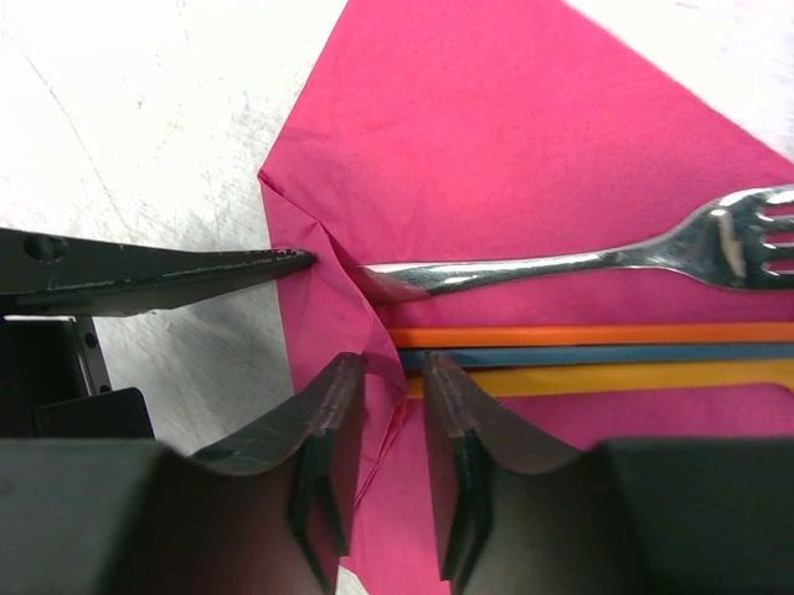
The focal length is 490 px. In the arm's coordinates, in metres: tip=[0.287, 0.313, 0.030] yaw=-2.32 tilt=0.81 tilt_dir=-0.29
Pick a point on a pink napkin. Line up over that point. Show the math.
Pink napkin: pixel (467, 129)
Going straight down, the gripper lands at: (406, 344)
Gap right in the picture ≈ 0.017 m
Gap up in the picture ≈ 0.070 m
Picture right, in the arm's axes = (cos(yaw), sin(yaw)) = (cos(-2.32), sin(-2.32)) = (-0.681, -0.732)
Picture up, in the arm's axes = (-sin(yaw), cos(yaw)) = (0.732, -0.681)
Move = gap right × picture right + gap up × picture up = 0.017 × (-0.681, -0.732) + 0.070 × (0.732, -0.681) = (0.040, -0.060) m
New position = tip + move = (0.287, 0.313) + (0.040, -0.060) = (0.327, 0.253) m
Length of the move = √(0.040² + (-0.060)²) = 0.072 m
Already lined up (within 0.02 m)? 0.072 ≥ 0.02, so no
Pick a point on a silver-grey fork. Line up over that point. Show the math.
Silver-grey fork: pixel (721, 247)
Going straight down, the gripper lands at: (406, 344)
Gap right in the picture ≈ 0.087 m
Gap up in the picture ≈ 0.036 m
Picture right, in the arm's axes = (cos(yaw), sin(yaw)) = (cos(-2.32), sin(-2.32)) = (-0.681, -0.732)
Picture up, in the arm's axes = (-sin(yaw), cos(yaw)) = (0.732, -0.681)
Move = gap right × picture right + gap up × picture up = 0.087 × (-0.681, -0.732) + 0.036 × (0.732, -0.681) = (-0.033, -0.088) m
New position = tip + move = (0.287, 0.313) + (-0.033, -0.088) = (0.254, 0.225) m
Length of the move = √((-0.033)² + (-0.088)²) = 0.094 m
Already lined up (within 0.02 m)? 0.094 ≥ 0.02, so no
